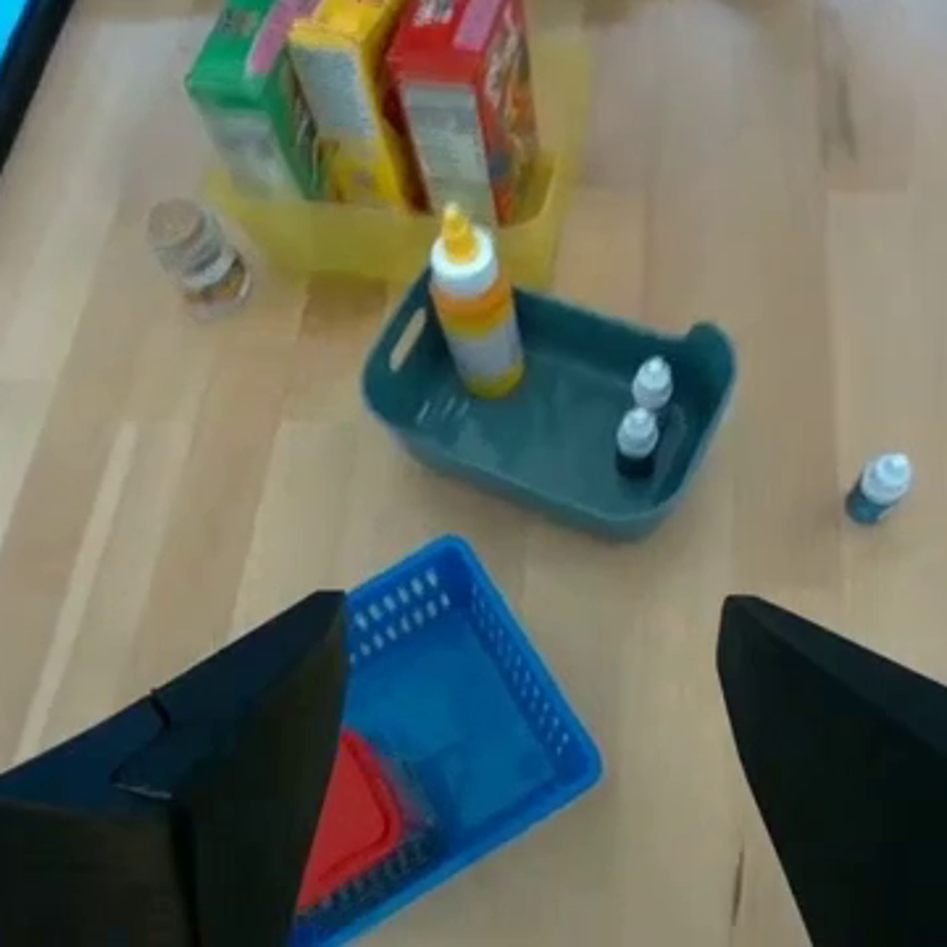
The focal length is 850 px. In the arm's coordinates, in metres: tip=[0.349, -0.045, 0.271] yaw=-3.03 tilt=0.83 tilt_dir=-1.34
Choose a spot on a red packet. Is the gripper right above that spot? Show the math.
Red packet: pixel (345, 822)
Spot straight below the gripper: (570, 826)
Error right in the image ≈ -0.075 m
Error up in the image ≈ -0.004 m
Image right, in the arm's axes = (cos(yaw), sin(yaw)) = (cos(-3.03), sin(-3.03)) = (-0.994, -0.111)
Image up, in the arm's axes = (-sin(yaw), cos(yaw)) = (0.111, -0.994)
Move = error right · image right + error up · image up = -0.075 · (-0.994, -0.111) + (-0.004) · (0.111, -0.994) = (0.074, 0.012) m
Target = tip + move = (0.349, -0.045) + (0.074, 0.012) = (0.423, -0.033) m
Length of the move = √(0.074² + 0.012²) = 0.075 m
Lined up (within 0.02 m)? 0.075 ≥ 0.02, so no
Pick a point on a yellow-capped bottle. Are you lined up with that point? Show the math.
Yellow-capped bottle: pixel (477, 306)
Spot straight below the gripper: (570, 826)
Error right in the image ≈ -0.025 m
Error up in the image ≈ 0.206 m
Image right, in the arm's axes = (cos(yaw), sin(yaw)) = (cos(-3.03), sin(-3.03)) = (-0.994, -0.111)
Image up, in the arm's axes = (-sin(yaw), cos(yaw)) = (0.111, -0.994)
Move = error right · image right + error up · image up = -0.025 · (-0.994, -0.111) + 0.206 · (0.111, -0.994) = (0.048, -0.202) m
Target = tip + move = (0.349, -0.045) + (0.048, -0.202) = (0.397, -0.247) m
Length of the move = √(0.048² + (-0.202)²) = 0.208 m
Lined up (within 0.02 m)? 0.208 ≥ 0.02, so no
